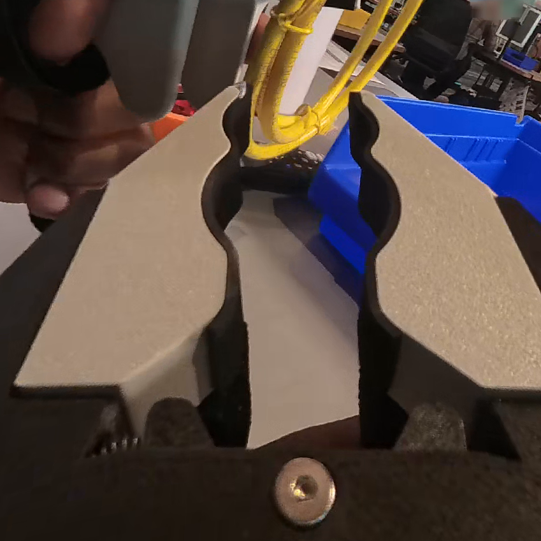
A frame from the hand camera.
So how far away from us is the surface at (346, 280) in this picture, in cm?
33.1 cm

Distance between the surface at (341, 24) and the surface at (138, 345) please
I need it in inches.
112.6 in

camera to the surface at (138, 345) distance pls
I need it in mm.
74 mm

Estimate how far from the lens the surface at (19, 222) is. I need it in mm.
264 mm

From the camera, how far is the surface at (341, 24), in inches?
100.6 in

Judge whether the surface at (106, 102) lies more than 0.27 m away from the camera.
no

